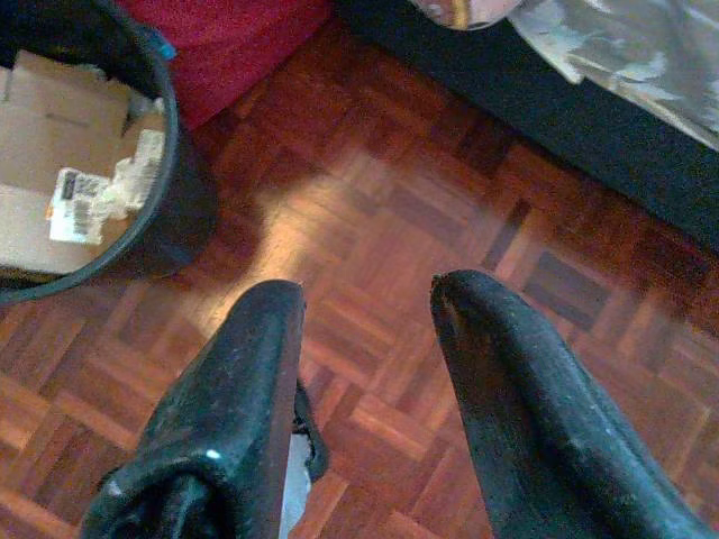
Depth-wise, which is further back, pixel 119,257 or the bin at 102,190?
the bin at 102,190
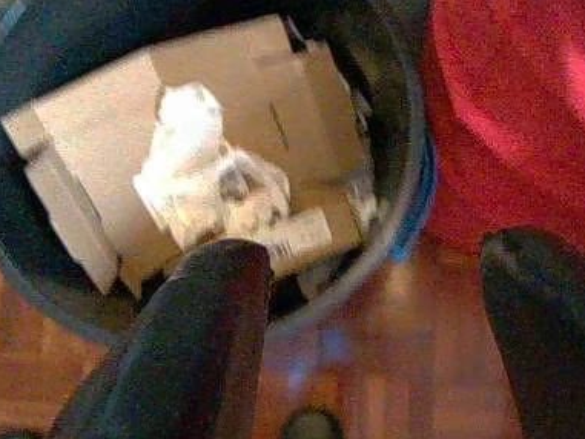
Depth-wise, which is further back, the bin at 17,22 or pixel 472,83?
the bin at 17,22
